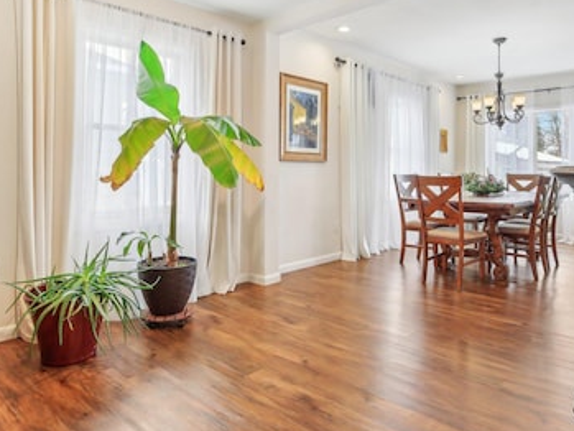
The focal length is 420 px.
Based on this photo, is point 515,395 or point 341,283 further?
point 341,283

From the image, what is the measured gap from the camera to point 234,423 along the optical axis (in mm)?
1804

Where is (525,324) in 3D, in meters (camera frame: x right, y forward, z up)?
(1.58, 2.80, -0.70)

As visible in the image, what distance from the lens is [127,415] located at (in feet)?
6.19

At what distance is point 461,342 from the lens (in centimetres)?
254

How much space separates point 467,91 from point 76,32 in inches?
235

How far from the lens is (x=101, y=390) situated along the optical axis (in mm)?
2093

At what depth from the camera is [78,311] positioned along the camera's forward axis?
229cm

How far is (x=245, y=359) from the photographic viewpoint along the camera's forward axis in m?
2.39

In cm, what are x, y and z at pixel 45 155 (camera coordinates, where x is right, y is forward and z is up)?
(-149, 266, 39)

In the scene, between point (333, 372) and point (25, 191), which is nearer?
point (333, 372)

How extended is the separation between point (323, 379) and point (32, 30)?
263 centimetres

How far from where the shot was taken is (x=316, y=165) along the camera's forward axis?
4.58 metres

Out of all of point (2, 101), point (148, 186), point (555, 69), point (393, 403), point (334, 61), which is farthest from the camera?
point (555, 69)

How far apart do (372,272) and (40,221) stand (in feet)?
9.57

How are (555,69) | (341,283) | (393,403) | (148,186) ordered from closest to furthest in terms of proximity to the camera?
(393,403) < (148,186) < (341,283) < (555,69)

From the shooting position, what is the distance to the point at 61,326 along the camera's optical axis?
7.39ft

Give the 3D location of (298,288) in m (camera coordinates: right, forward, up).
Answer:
(0.11, 3.74, -0.61)

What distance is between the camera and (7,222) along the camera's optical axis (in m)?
2.65

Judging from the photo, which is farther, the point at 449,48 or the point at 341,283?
the point at 449,48

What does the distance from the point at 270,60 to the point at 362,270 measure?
7.45 ft

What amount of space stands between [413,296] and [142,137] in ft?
7.82

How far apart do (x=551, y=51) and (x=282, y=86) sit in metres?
3.31
